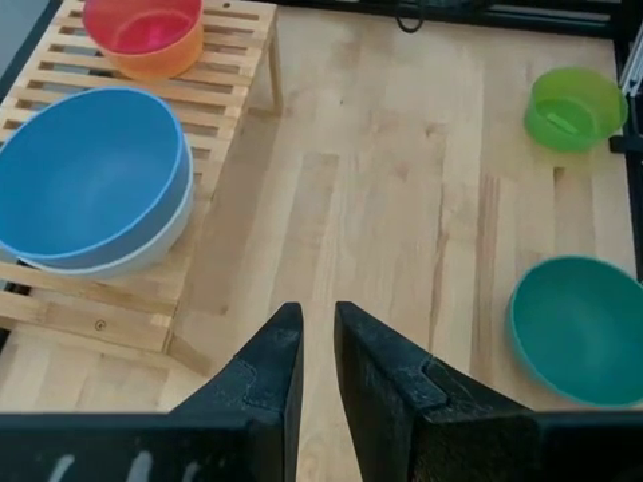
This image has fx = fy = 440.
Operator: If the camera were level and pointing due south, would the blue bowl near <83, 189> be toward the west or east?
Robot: east
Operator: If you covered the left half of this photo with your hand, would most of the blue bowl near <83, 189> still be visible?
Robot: no
